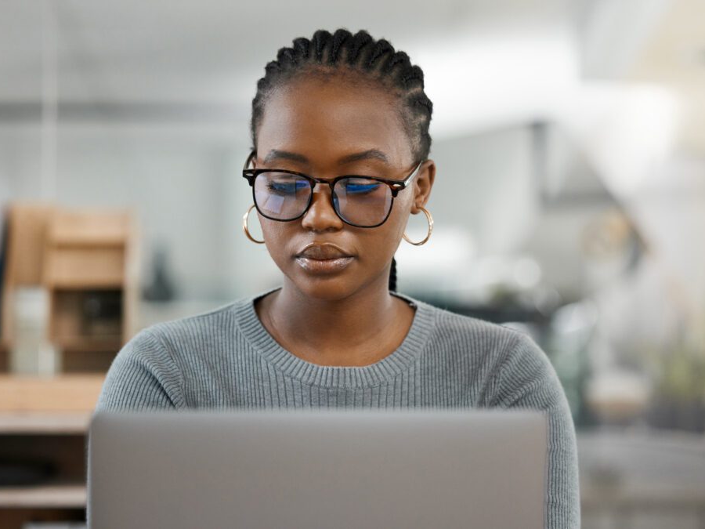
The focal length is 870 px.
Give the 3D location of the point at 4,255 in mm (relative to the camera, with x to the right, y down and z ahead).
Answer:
(-1005, -25, 2485)

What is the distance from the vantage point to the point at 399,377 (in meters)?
1.05

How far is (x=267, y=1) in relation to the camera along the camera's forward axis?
3.20 metres

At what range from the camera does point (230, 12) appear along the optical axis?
3.20 metres

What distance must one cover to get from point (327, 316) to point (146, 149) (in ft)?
7.58

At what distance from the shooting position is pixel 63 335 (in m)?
2.59

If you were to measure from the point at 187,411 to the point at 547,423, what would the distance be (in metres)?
0.26

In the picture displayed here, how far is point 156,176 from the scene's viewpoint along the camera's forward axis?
317 centimetres

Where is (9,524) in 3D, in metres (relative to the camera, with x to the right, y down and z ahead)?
(-0.98, 0.74, 2.45)

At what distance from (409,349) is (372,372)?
6 cm

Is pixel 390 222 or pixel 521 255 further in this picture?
pixel 521 255

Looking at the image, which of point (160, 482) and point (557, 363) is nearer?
point (160, 482)

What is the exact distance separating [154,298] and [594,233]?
1.75m

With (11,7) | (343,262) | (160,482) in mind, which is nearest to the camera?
(160,482)

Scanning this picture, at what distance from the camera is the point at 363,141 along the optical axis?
991mm

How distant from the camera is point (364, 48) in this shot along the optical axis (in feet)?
3.36

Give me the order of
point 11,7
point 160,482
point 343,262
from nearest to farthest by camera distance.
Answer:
point 160,482, point 343,262, point 11,7

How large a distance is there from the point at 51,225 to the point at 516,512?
2212 millimetres

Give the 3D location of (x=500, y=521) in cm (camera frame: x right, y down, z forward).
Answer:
(10, 18, 62)

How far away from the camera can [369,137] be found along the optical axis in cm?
100

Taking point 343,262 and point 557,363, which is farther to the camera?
point 557,363

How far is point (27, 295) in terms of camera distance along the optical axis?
2.64 m

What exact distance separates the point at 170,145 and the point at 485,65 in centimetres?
128
